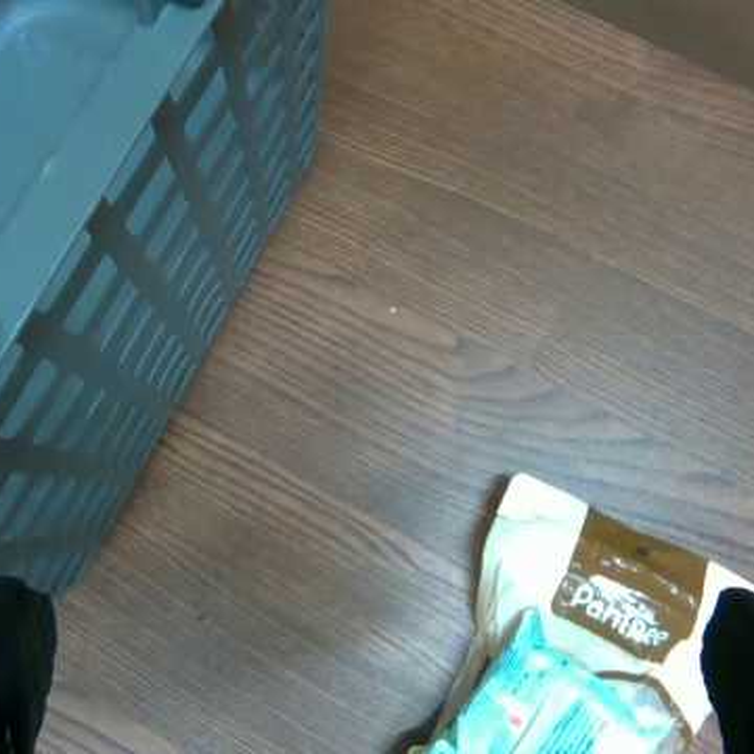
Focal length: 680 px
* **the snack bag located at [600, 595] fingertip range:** 293 mm.
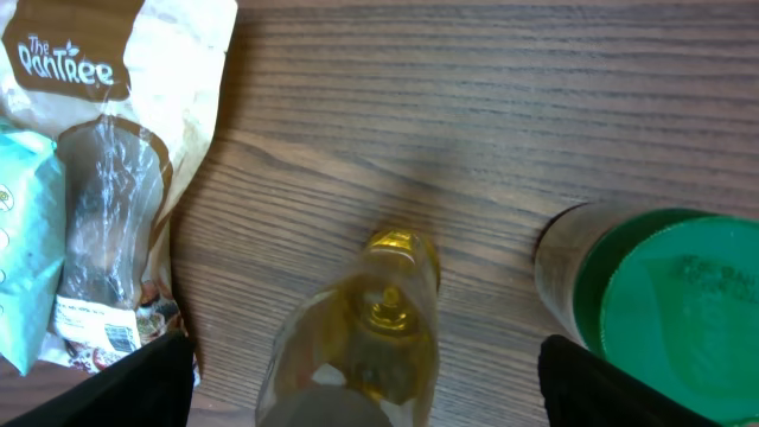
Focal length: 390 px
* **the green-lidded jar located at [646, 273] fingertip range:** 88 mm.
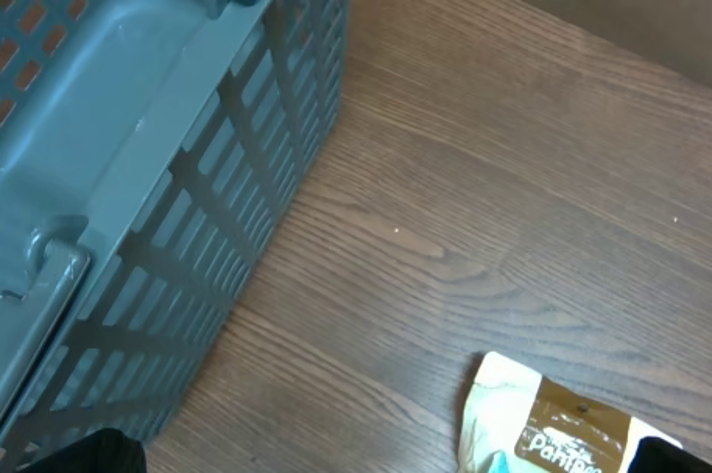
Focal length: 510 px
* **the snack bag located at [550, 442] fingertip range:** 293 mm.
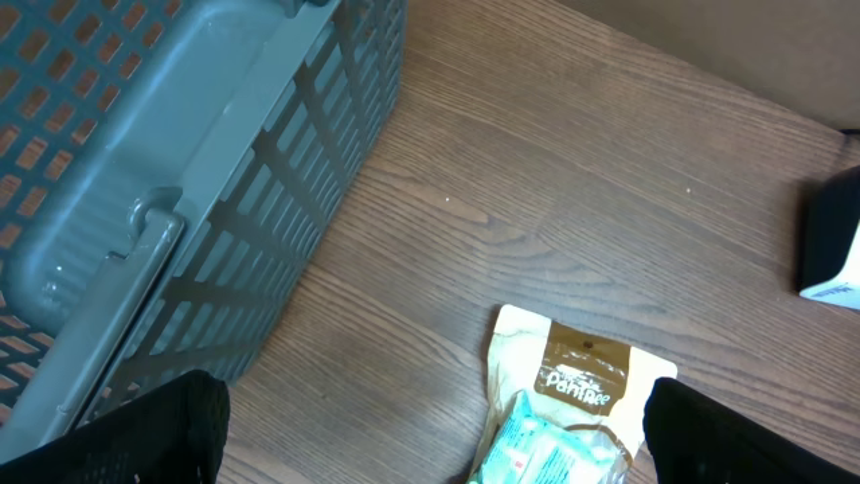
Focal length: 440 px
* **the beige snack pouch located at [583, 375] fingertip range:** 298 mm.
